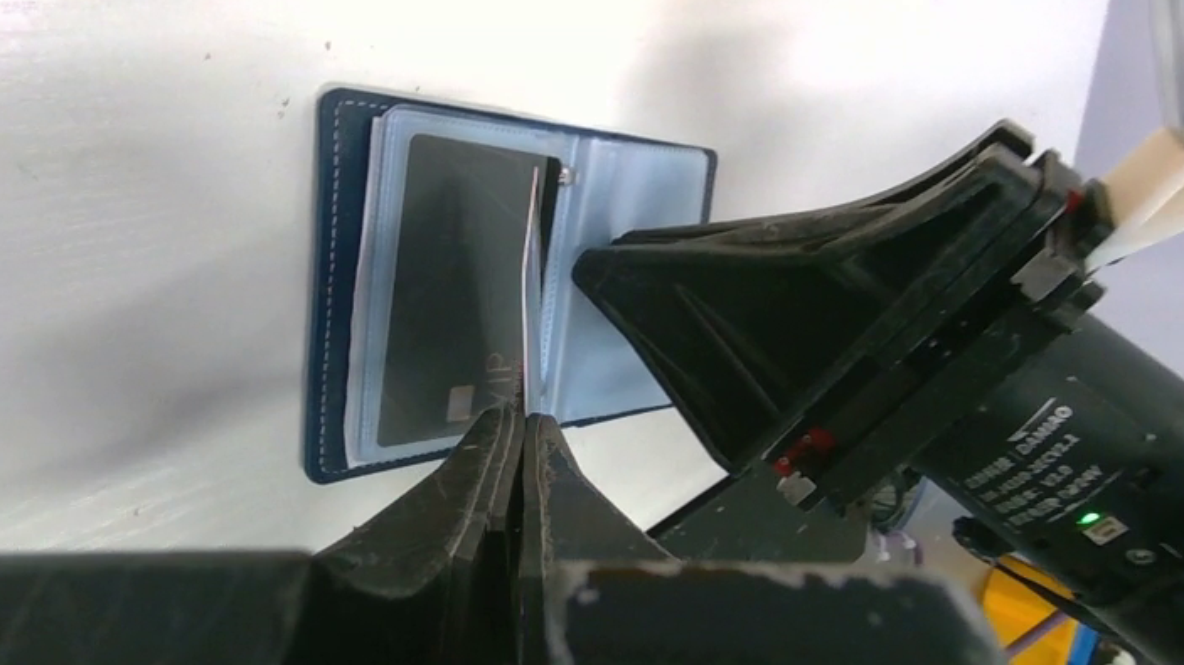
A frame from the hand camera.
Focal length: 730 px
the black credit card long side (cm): 9
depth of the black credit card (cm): 21
